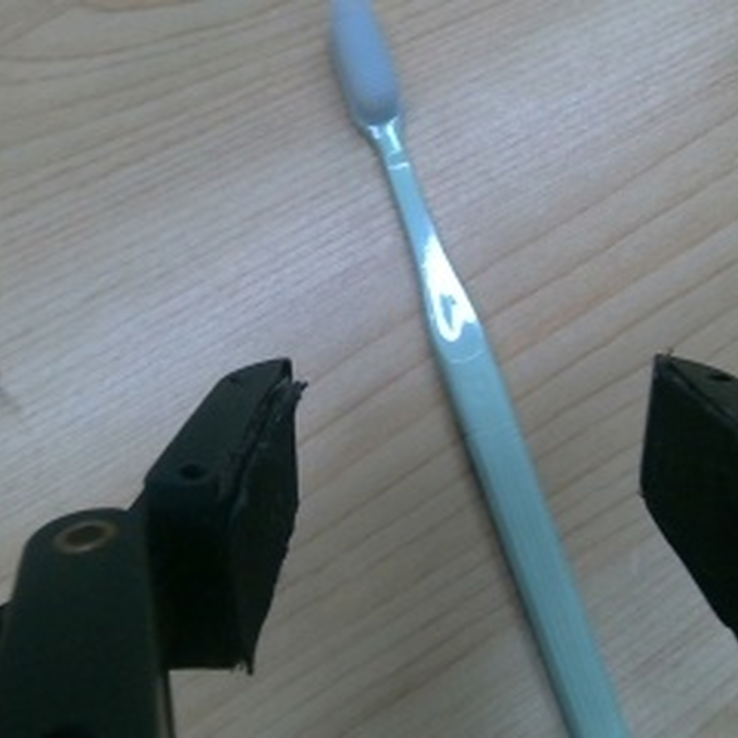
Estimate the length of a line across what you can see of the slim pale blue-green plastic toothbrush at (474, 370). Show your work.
Real size ≈ 1.3 cm
Edges: (445, 381), (497, 362)
Size in pixels = sqrt((497 - 445)^2 + (381 - 362)^2) = 55 px
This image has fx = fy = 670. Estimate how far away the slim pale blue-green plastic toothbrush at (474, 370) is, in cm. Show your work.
Distance = focal length * real size / size in pixels = 670 * 1.3 / 55 = 15.8 cm
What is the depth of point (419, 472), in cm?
16.0
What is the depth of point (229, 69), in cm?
15.9
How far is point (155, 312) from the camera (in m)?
0.157
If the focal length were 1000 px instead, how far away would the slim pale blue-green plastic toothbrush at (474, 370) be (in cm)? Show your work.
Distance = focal length * real size / size in pixels = 1000 * 1.3 / 55 = 23.6 cm
